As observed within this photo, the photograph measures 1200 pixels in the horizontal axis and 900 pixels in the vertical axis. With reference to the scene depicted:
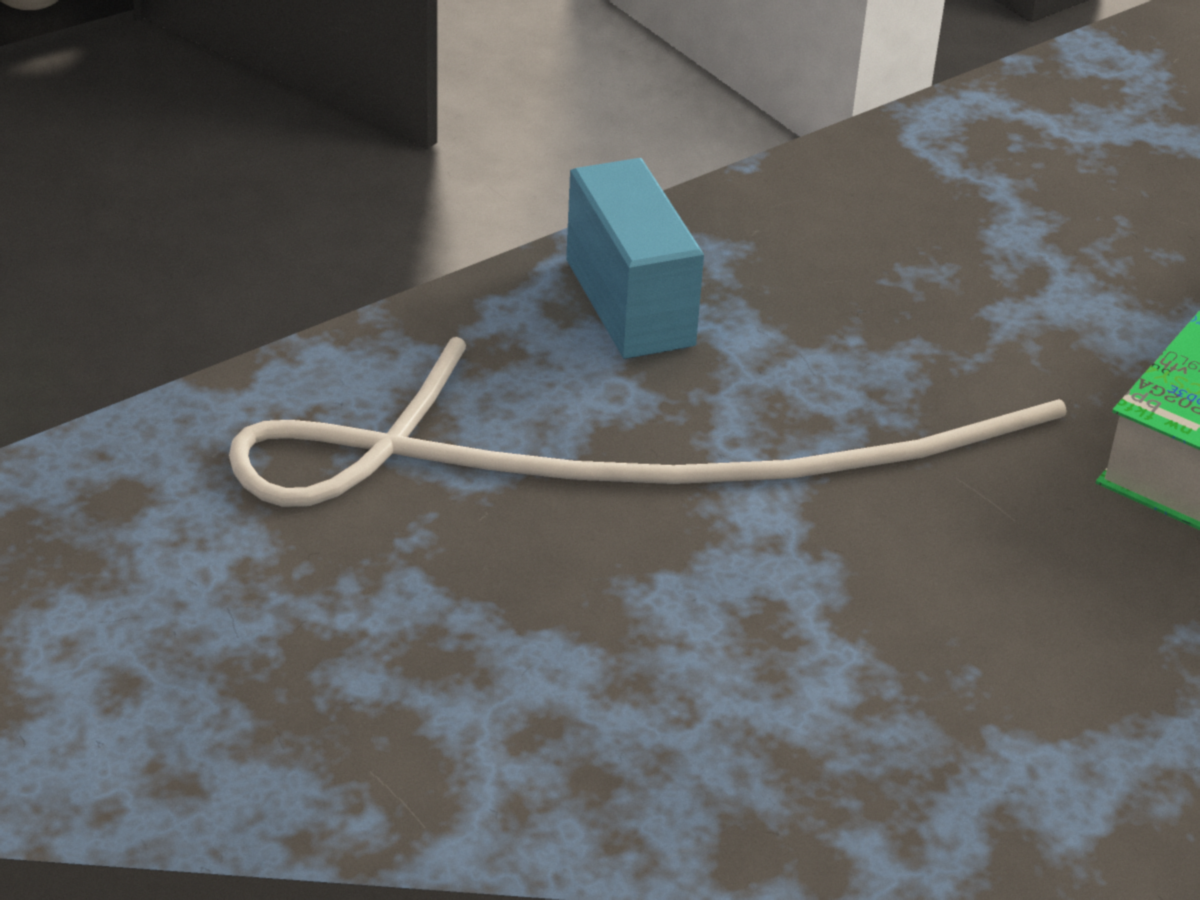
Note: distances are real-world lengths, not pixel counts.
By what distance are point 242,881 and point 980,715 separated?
0.18 m

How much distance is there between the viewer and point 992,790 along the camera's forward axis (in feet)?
1.78

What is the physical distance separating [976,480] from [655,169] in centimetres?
154.1

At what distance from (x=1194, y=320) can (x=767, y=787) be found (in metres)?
0.19

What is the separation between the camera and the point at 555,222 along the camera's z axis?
6.807 feet

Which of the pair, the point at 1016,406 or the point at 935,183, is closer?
the point at 1016,406

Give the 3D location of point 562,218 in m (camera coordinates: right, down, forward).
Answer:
(-0.032, -0.200, 2.080)

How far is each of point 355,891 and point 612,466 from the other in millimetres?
157

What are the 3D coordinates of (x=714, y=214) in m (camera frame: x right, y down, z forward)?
(0.034, -0.070, 0.714)

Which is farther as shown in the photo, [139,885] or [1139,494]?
[1139,494]

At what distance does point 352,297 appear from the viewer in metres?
1.98

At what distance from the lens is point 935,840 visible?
53.2 cm

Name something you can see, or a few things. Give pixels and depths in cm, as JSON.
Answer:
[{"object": "block", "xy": [634, 257], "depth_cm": 63.9}]

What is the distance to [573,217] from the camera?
677mm

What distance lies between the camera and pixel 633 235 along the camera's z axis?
64.7cm

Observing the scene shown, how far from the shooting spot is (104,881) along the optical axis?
49.8 cm

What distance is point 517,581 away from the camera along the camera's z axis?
1.934 ft

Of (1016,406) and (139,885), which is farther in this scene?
(1016,406)
